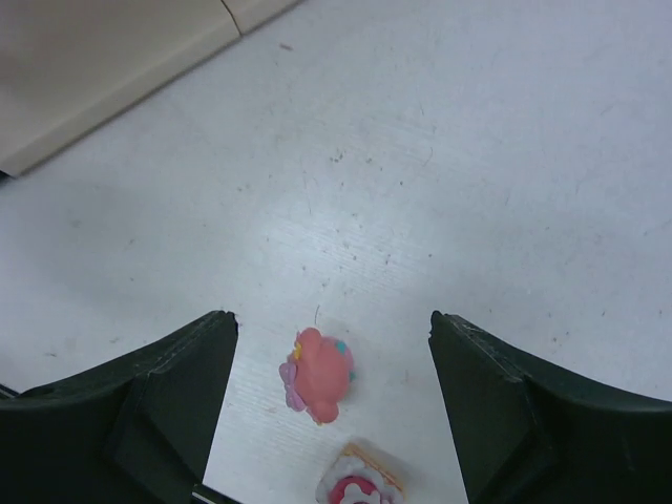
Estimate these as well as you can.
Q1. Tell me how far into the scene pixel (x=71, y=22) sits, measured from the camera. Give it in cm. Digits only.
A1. 34.3

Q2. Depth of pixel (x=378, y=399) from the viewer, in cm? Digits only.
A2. 29.1

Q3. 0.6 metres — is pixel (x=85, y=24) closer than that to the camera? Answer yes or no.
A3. yes

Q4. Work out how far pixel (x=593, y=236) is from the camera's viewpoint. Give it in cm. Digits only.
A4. 29.9

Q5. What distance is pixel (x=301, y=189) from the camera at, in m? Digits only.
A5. 0.326

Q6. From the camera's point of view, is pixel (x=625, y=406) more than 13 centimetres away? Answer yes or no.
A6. no

